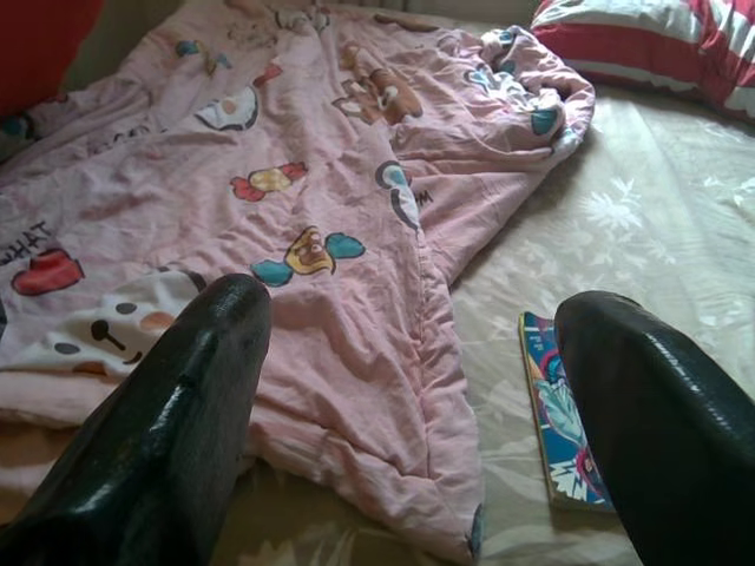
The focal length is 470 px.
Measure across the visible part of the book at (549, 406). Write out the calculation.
Real size ≈ 20.5 cm
Endpoints: (520, 315), (583, 508)
Size in the image = sqrt((583 - 520)^2 + (508 - 315)^2) = 203 px
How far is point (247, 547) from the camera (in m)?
0.374
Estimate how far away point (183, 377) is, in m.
0.063
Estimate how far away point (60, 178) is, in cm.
58.7
